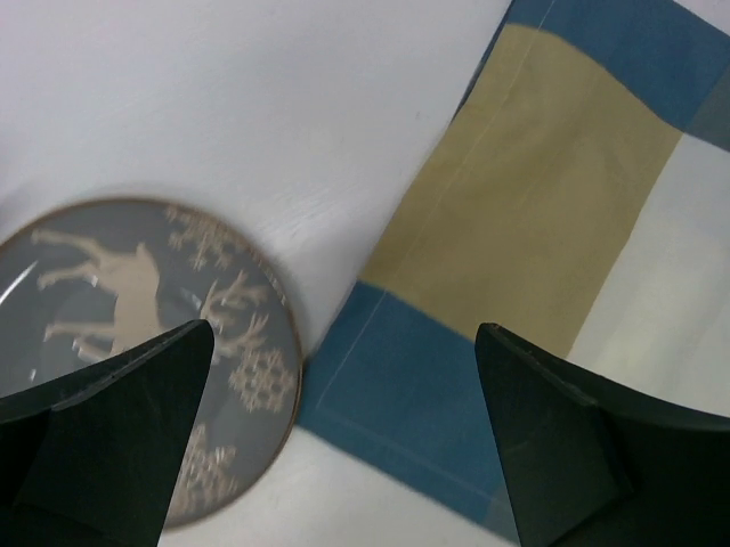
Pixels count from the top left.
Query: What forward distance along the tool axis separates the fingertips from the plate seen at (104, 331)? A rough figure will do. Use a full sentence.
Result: The forward distance from the fingertips along the gripper's pointing direction to the plate seen at (104, 331) is 8 centimeters.
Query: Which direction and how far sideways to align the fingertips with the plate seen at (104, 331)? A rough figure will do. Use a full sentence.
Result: The left/right gap between the gripper fingers and the plate seen at (104, 331) measures 16 centimeters left.
